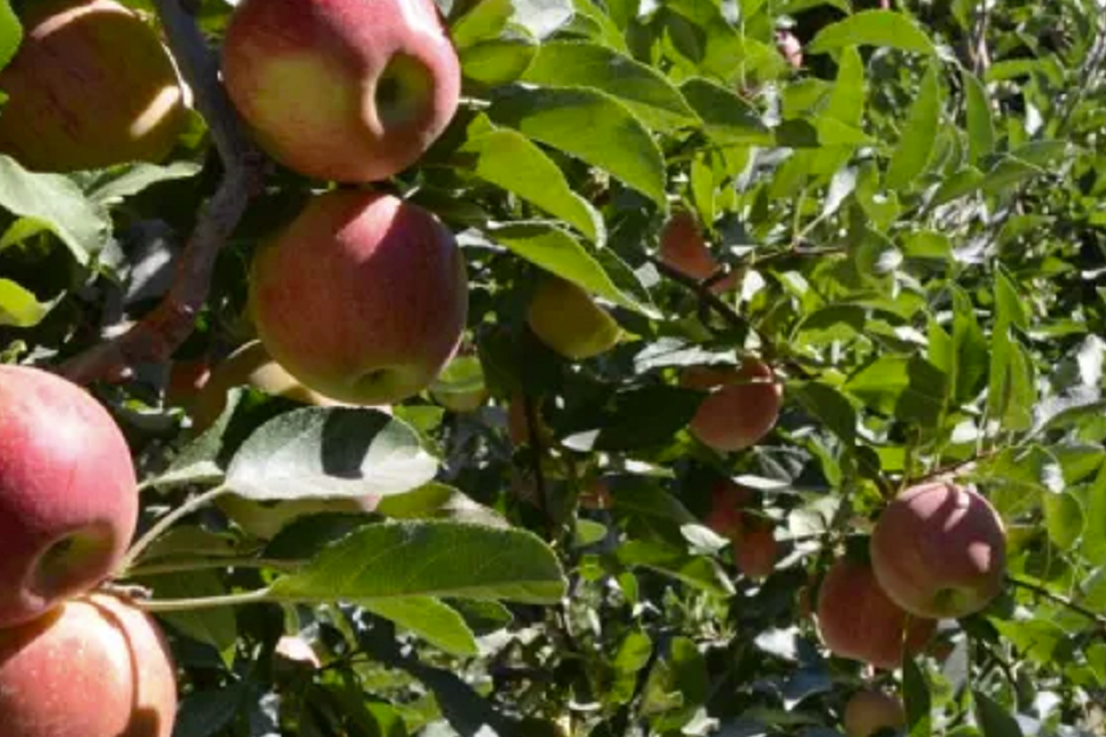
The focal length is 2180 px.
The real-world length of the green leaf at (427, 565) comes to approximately 7.9 cm.
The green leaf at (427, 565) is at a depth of 61.1 cm.
